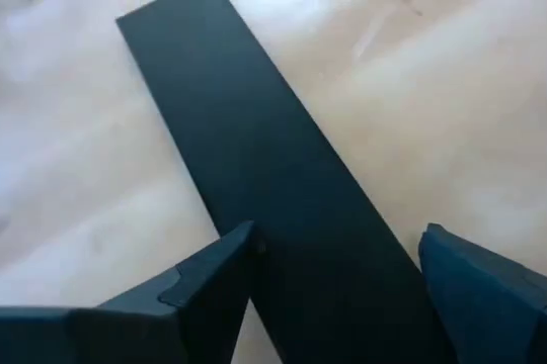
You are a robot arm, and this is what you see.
Operator: How far forward along the gripper's pointing direction does the flat black strip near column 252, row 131 sit relative to the gripper's fingertips (mm)?
Robot: 23 millimetres.
Operator: how far sideways is the flat black strip from the tool tip
(A) right by 29 millimetres
(B) left by 29 millimetres
Robot: (B) left by 29 millimetres
